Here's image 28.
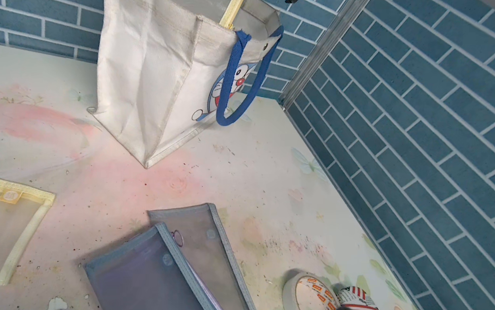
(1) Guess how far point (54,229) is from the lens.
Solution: Approx. 298 mm.
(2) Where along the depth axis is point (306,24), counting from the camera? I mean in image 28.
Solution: Approx. 763 mm.
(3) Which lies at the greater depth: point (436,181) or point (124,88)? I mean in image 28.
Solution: Point (436,181).
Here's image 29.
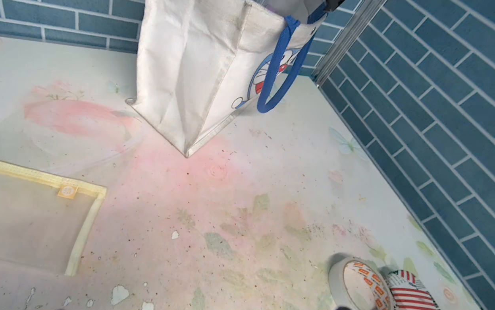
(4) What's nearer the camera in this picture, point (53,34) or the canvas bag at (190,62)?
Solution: The canvas bag at (190,62).
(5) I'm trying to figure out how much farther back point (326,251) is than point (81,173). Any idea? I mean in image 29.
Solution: Approx. 135 mm.
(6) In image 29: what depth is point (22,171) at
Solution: Approx. 304 mm.
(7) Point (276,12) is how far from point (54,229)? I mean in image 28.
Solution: Approx. 499 mm.
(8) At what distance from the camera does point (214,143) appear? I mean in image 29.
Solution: Approx. 500 mm.
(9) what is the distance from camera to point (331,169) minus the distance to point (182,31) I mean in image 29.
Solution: Approx. 263 mm.
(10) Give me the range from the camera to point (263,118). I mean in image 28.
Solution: Approx. 767 mm.
